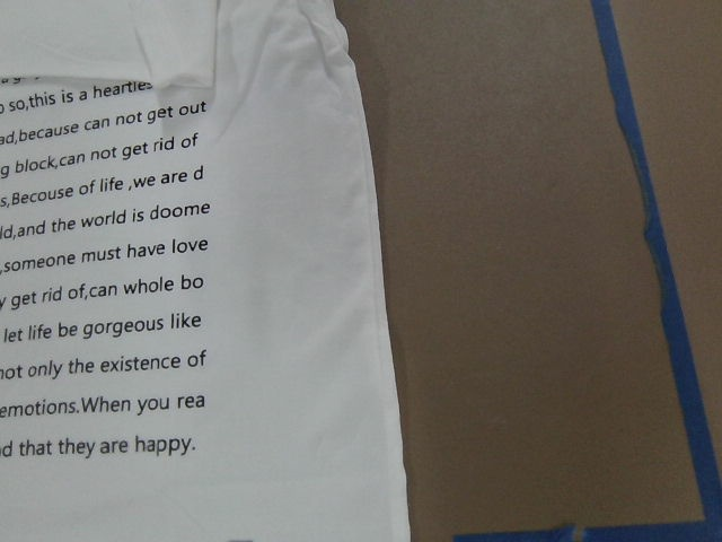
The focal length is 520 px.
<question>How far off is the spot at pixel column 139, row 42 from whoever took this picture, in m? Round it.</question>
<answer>I'd say 0.34 meters.</answer>
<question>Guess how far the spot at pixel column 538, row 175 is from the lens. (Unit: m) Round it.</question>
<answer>It's 0.28 meters away.</answer>
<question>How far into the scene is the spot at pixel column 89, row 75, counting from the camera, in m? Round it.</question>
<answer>Its depth is about 0.35 meters.</answer>
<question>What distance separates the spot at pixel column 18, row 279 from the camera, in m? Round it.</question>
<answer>It's roughly 0.32 meters from the lens.</answer>
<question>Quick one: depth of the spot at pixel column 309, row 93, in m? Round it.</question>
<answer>I'd say 0.31 meters.</answer>
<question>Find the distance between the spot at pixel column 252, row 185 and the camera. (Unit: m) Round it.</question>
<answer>Roughly 0.31 meters from the viewpoint.</answer>
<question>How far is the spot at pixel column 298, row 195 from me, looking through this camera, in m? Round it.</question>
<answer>Around 0.30 meters.</answer>
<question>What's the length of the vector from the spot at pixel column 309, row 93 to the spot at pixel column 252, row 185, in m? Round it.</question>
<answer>Around 0.07 meters.</answer>
